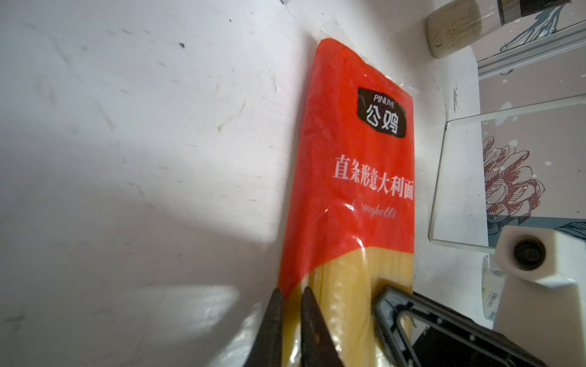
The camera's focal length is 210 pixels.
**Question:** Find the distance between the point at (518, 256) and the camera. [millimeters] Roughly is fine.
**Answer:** 140 millimetres.

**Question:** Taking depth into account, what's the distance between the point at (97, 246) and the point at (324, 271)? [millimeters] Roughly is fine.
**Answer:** 86 millimetres.

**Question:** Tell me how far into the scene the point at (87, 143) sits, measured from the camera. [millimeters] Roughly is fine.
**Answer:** 63 millimetres.

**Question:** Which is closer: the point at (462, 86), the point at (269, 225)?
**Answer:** The point at (269, 225).

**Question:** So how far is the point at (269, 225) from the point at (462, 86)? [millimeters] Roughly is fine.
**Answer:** 571 millimetres.

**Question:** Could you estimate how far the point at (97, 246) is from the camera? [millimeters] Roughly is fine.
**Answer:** 64 millimetres.

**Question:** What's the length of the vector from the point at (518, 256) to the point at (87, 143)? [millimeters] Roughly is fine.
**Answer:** 238 millimetres.

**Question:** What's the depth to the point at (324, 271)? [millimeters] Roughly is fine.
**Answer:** 97 millimetres.

